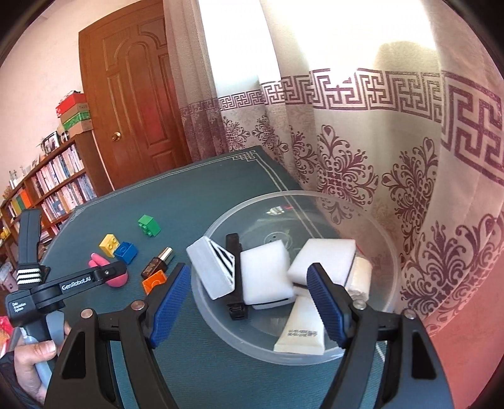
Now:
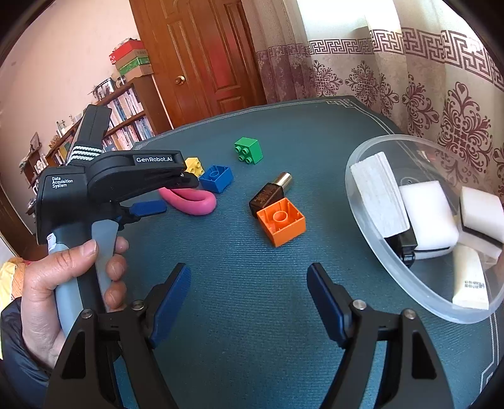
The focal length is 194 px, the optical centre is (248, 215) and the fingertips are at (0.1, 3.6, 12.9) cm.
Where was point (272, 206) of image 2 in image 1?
[151, 277]
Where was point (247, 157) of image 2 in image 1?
[148, 232]
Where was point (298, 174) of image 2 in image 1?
[183, 244]
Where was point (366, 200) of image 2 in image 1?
[200, 273]
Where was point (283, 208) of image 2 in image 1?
[158, 277]
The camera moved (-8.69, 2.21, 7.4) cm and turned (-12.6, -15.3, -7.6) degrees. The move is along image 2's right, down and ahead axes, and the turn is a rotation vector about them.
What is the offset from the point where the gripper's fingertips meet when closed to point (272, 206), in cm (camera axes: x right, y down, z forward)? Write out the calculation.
Match in image 1: (151, 277)
Lens distortion: too large to triangulate
Depth by eye ≈ 17.4 cm
Right of the camera = (x − centre x) × depth ÷ focal length = (272 − 248) × 17.4 ÷ 194 = 2.2 cm
Down from the camera = (y − centre y) × depth ÷ focal length = (206 − 215) × 17.4 ÷ 194 = -0.8 cm
Offset = (right, down, depth) − fingertips = (2.2, -0.8, 17.4) − (0.1, 3.6, 12.9) = (2.1, -4.4, 4.5) cm
Between the fingers? no
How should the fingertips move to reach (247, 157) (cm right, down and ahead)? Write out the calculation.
Match in image 1: (148, 232)
Lens distortion: too large to triangulate
Depth by eye ≈ 26.9 cm
Right of the camera ≈ -0.2 cm
Down from the camera ≈ -8.2 cm
Offset = (right, down, depth) − fingertips = (-0.2, -8.2, 26.9) − (0.1, 3.6, 12.9) = (-0.3, -11.8, 14.0) cm
Between the fingers? no
